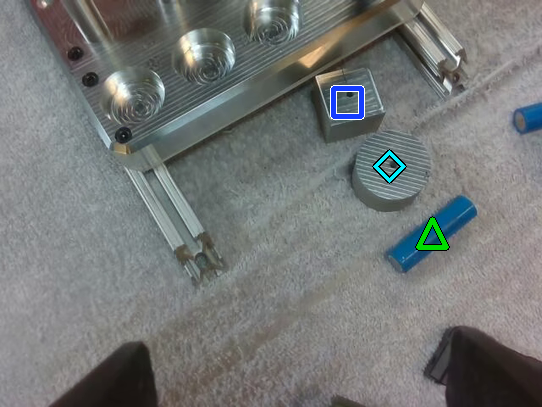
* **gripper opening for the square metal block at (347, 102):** 4.5 cm
